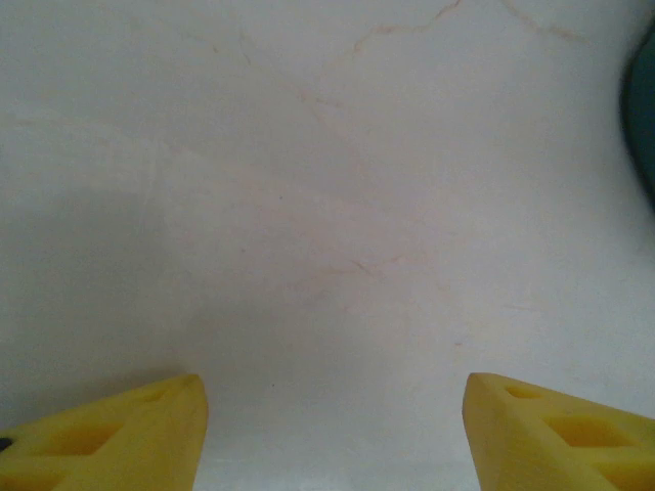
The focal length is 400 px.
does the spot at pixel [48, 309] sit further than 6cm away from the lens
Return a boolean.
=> True
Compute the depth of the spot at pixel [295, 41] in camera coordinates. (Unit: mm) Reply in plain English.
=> Looking through the camera, the spot at pixel [295, 41] is about 109mm away.
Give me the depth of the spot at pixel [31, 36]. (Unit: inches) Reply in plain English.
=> The spot at pixel [31, 36] sits 3.2in from the camera.
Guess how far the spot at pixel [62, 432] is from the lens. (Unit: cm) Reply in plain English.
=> The range from the camera to the spot at pixel [62, 432] is 6.8cm.
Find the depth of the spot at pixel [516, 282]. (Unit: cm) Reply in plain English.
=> Measured from the camera, the spot at pixel [516, 282] is 15.8cm away.
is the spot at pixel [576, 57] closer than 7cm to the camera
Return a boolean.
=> False
